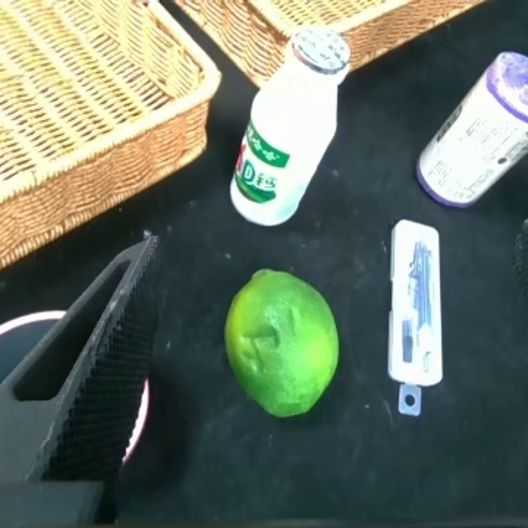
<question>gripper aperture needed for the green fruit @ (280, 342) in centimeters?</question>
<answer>7.2 cm</answer>
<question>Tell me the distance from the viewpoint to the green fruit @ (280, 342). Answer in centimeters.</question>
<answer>25.3 cm</answer>
